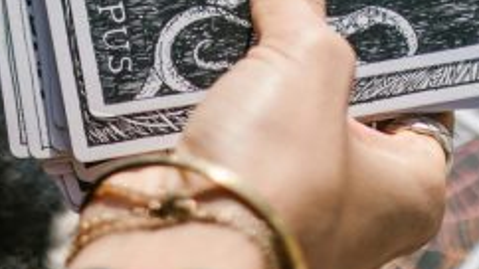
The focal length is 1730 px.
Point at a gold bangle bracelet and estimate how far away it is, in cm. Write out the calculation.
Position in the image: (246, 200)
Endpoints: (137, 155), (307, 268)
Apparent size = √((307 - 137)² + (268 - 155)²) = 204 px
Physical size ≈ 4.9 cm
Distance = focal length × physical size / apparent size = 1730 × 4.9 / 204 = 41.6 cm
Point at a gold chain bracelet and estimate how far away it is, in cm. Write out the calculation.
Position in the image: (191, 210)
Endpoints: (97, 182), (305, 264)
Apparent size = √((305 - 97)² + (264 - 182)²) = 224 px
Physical size ≈ 5.4 cm
Distance = focal length × physical size / apparent size = 1730 × 5.4 / 224 = 41.7 cm
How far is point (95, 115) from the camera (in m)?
0.484
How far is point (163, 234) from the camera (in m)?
0.419
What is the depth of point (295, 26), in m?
0.453
